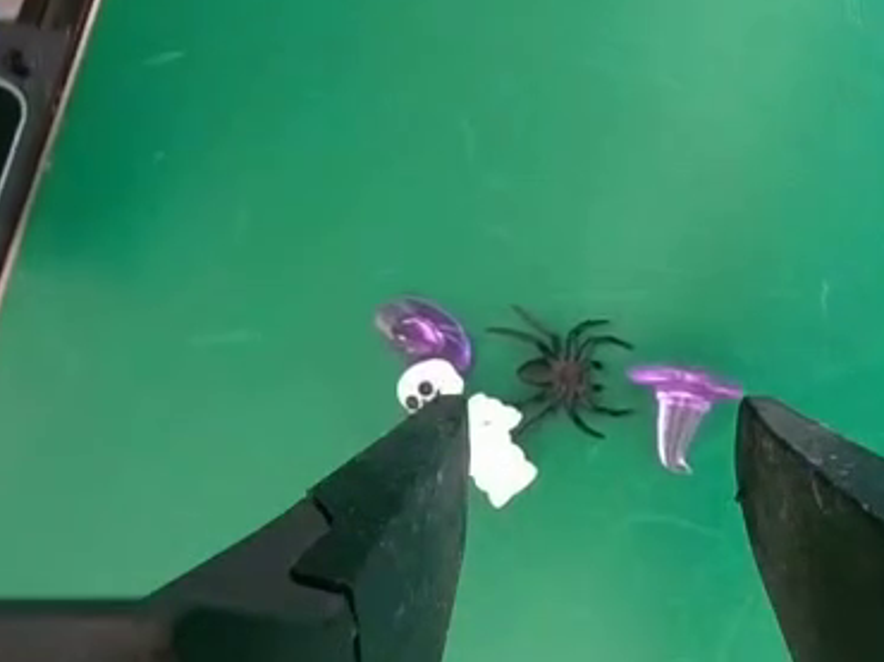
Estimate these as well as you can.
which way does the black spider need to move to get to the purple trinket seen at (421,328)? left or right?
(A) left
(B) right
Answer: A
After the gripper moves 17cm in its pointing direction, are the fingertips beyond the point level with the purple trinket?
(A) Yes
(B) No
Answer: A
